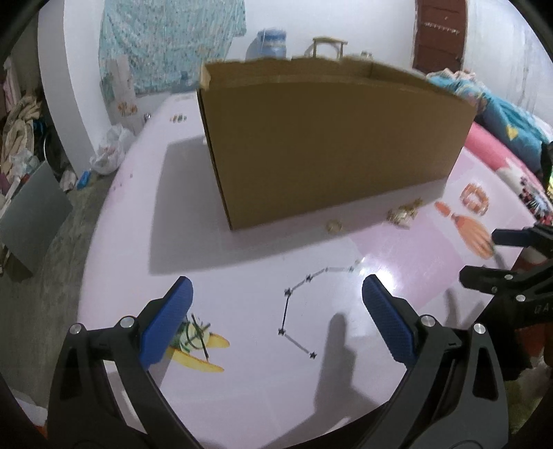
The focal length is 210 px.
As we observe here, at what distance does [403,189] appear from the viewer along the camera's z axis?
0.673 ft

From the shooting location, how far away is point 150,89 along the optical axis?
1355 mm

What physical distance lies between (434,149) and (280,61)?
0.795ft

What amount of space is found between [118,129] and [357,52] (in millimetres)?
2491

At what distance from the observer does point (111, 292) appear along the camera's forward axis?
0.413 ft

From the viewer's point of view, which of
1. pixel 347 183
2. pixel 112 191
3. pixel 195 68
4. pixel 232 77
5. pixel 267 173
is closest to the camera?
pixel 267 173

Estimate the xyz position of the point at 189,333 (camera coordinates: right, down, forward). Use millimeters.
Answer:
(-57, 73, 114)

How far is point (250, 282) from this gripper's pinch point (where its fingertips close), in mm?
23

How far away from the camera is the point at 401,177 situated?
19.0 centimetres

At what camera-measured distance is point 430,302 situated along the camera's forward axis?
0.398 feet

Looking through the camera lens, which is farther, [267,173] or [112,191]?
[112,191]

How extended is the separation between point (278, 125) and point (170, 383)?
17.0cm

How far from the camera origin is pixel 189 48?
1.253 metres

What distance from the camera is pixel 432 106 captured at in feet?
0.414

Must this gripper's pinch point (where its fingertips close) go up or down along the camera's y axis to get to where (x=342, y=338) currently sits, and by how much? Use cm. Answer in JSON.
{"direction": "down", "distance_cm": 3.9}

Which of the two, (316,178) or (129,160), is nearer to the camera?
(316,178)

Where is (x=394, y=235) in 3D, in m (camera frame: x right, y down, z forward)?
(0.101, 0.014, 0.165)

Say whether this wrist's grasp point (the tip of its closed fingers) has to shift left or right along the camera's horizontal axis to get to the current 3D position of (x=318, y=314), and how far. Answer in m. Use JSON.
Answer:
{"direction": "right", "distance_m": 0.026}

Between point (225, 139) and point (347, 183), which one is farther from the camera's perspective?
point (347, 183)

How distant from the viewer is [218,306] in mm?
128

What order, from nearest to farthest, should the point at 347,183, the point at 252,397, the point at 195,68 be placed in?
the point at 252,397 → the point at 347,183 → the point at 195,68

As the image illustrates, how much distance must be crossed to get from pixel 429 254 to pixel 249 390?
6.83 inches

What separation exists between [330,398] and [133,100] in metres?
2.031

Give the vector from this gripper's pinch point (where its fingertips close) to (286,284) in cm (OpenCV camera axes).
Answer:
(0.6, 0.9, 0.9)

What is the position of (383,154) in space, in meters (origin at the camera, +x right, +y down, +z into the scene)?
(0.088, -0.055, 0.156)

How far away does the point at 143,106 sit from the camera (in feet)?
4.635

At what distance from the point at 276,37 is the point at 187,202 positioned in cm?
184.9
